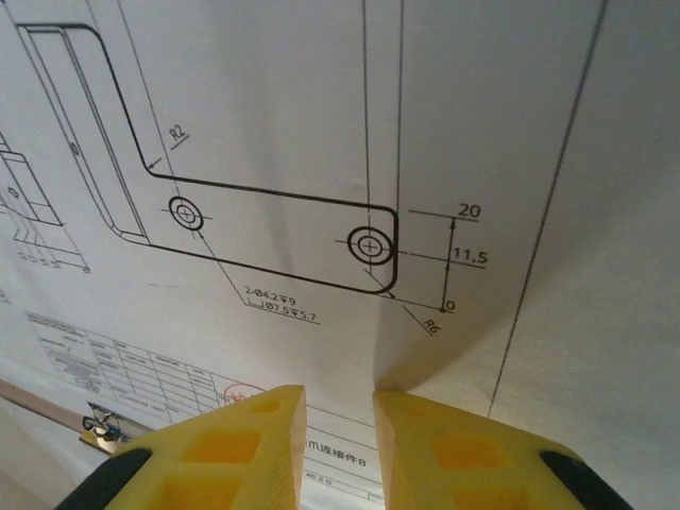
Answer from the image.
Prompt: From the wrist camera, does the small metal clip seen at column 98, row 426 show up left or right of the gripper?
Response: left

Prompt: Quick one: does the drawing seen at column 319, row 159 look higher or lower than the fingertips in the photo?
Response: higher

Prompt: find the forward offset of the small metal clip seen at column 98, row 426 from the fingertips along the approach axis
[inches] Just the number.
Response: 2.0

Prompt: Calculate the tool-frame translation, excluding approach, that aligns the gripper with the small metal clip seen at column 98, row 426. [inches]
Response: left by 4.0, then down by 2.7

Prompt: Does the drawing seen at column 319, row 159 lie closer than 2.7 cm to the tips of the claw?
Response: no

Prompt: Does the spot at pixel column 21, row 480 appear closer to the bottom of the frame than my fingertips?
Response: yes

